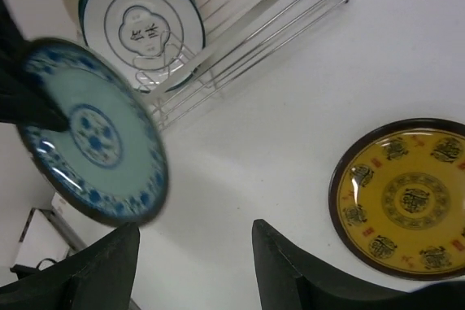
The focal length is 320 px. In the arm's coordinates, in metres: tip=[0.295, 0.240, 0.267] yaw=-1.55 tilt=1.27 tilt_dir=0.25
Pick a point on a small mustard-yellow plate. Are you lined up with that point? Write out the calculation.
Small mustard-yellow plate: at (397, 187)
Where the gripper would land, going straight down: (345, 261)
Gap right in the picture ≈ 0.061 m
Gap up in the picture ≈ 0.066 m
Picture right, in the arm's axes = (cos(yaw), sin(yaw)) = (cos(-1.55), sin(-1.55)) = (0.021, -1.000)
Picture up, in the arm's axes = (-sin(yaw), cos(yaw)) = (1.000, 0.021)
Move = gap right × picture right + gap up × picture up = 0.061 × (0.021, -1.000) + 0.066 × (1.000, 0.021) = (0.067, -0.060) m
Goal = tip + move = (0.295, 0.240) + (0.067, -0.060) = (0.362, 0.180) m
Length of the move = √(0.067² + (-0.060)²) = 0.090 m
Lined up (within 0.02 m)? 0.090 ≥ 0.02, so no
